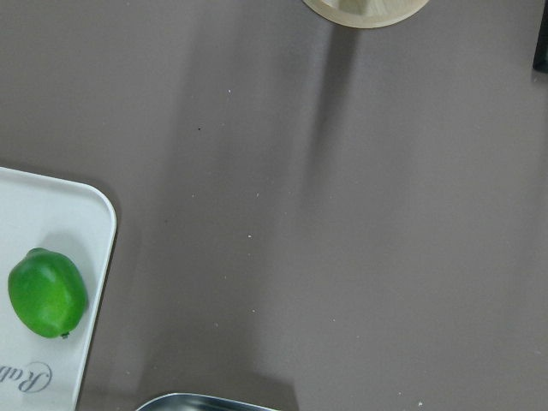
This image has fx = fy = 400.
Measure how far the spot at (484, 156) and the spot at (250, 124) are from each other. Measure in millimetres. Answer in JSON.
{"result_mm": 209}

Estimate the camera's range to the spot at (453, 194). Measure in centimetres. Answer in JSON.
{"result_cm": 34.8}

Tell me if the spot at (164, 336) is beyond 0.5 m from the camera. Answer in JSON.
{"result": false}

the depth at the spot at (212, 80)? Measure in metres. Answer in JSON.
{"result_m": 0.357}

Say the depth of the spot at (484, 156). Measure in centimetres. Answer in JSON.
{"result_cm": 34.9}

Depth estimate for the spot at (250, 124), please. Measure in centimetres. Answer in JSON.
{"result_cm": 35.4}

